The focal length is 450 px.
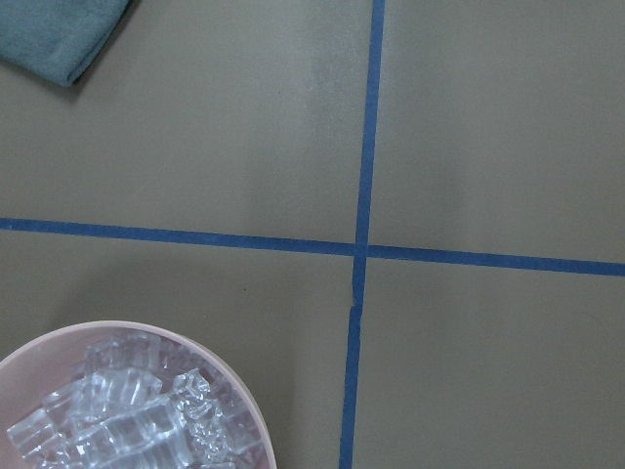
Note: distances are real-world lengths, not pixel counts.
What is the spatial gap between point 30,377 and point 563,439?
0.38m

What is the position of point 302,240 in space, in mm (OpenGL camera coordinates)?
(-9, -6, -364)

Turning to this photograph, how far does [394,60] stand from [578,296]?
0.789ft

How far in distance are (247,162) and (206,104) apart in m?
0.06

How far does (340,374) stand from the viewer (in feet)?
1.15

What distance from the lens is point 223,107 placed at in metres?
0.38

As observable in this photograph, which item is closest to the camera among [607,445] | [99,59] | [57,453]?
[57,453]

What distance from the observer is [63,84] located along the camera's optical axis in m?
0.37

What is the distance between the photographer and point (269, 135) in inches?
14.74

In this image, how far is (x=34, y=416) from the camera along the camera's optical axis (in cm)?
30.8

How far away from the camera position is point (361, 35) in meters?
0.38

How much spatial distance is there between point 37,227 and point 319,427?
281 millimetres

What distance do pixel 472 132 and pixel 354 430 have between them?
254 millimetres

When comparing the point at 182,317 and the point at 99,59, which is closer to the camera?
the point at 182,317

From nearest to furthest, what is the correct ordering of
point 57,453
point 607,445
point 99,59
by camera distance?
point 57,453, point 607,445, point 99,59

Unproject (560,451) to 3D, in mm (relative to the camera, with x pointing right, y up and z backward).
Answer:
(187, -166, -340)

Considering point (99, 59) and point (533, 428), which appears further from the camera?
point (99, 59)

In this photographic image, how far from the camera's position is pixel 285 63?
38.0 cm

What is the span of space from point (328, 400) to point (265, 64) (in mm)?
278

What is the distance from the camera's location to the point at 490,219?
0.36m

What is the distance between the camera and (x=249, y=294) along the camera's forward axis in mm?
361

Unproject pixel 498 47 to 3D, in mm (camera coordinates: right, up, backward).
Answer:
(154, 155, -375)

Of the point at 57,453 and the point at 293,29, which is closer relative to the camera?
the point at 57,453
